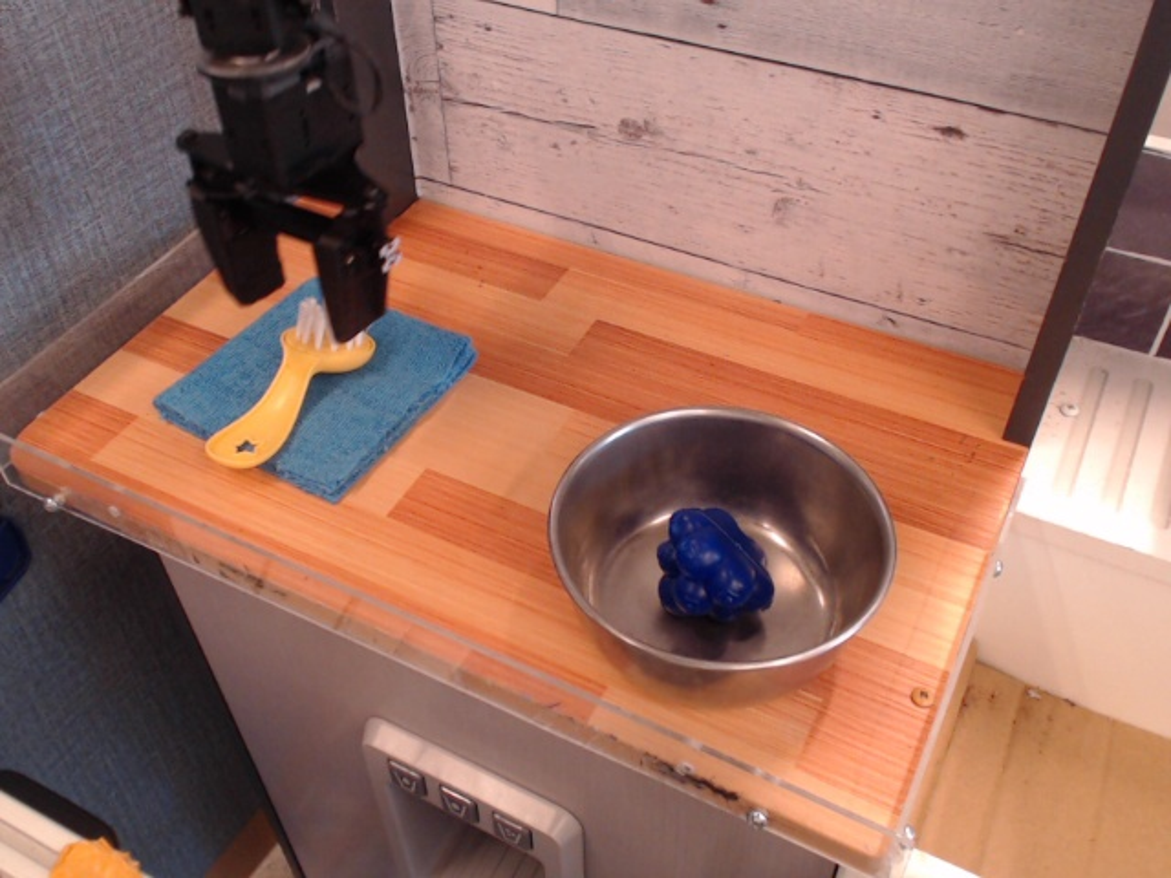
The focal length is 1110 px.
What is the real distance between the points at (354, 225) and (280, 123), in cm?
4.3
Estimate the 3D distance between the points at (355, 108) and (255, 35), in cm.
5.6
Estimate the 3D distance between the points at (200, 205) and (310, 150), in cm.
5.8
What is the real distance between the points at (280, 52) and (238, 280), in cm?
11.2
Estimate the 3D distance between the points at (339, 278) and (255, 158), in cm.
5.3
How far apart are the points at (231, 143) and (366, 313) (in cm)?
8.1
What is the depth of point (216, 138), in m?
0.439
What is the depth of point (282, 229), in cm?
43.5
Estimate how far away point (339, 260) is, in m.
0.411
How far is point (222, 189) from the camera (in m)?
0.443
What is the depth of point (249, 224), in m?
0.457
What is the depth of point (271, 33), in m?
0.376
